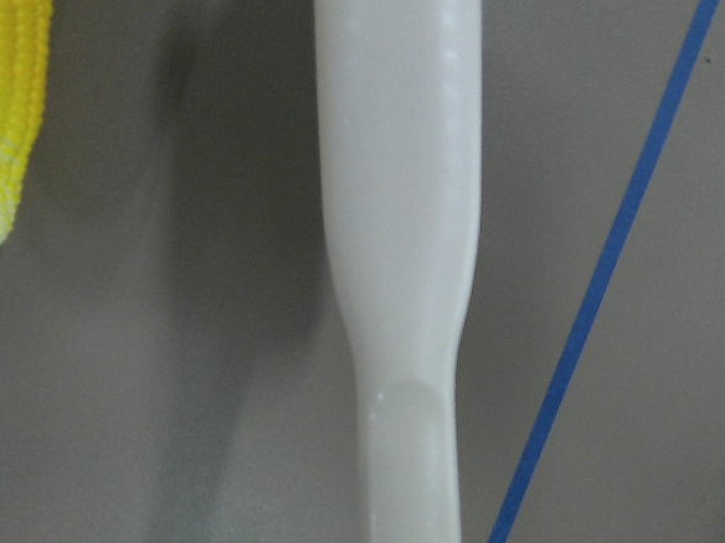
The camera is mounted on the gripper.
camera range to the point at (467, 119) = 123 mm
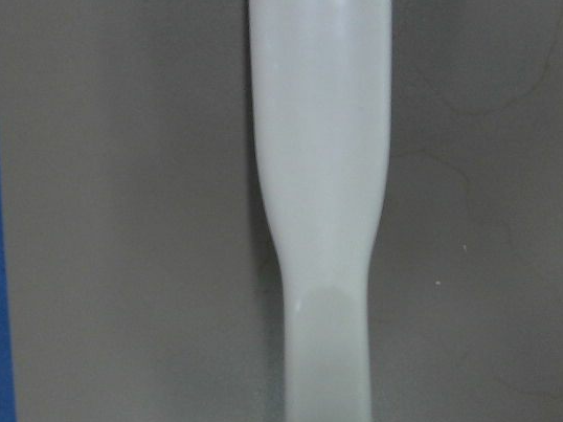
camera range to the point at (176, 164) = 207 mm
